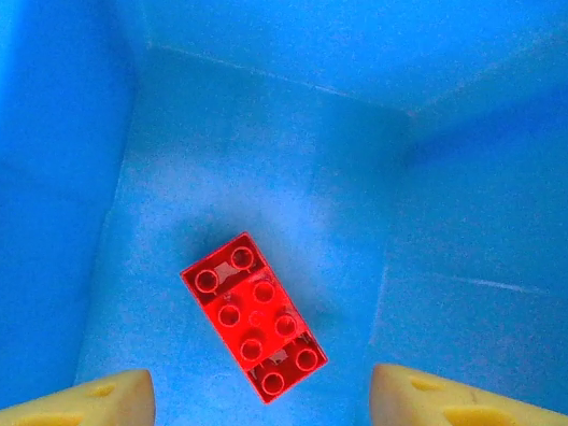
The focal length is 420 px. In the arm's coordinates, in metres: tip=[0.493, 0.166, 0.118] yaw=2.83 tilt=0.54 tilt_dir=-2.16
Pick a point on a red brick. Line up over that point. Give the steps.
Red brick: pixel (255, 332)
Spot straight below the gripper: (232, 332)
Gap right in the image ~ 0.009 m
Gap up in the image ~ 0.000 m
Image right, in the arm's axes = (cos(yaw), sin(yaw)) = (cos(2.83), sin(2.83)) = (-0.952, 0.307)
Image up, in the arm's axes = (-sin(yaw), cos(yaw)) = (-0.307, -0.952)
Move = gap right * image right + gap up * image up = 0.009 * (-0.952, 0.307) + 0.000 * (-0.307, -0.952) = (-0.009, 0.003) m
Goal = tip + move = (0.493, 0.166) + (-0.009, 0.003) = (0.484, 0.169) m
Distance to move = sqrt((-0.009)**2 + 0.003**2) = 0.009 m
Lined up before moving (within 0.02 m)? 0.009 < 0.02, so yes
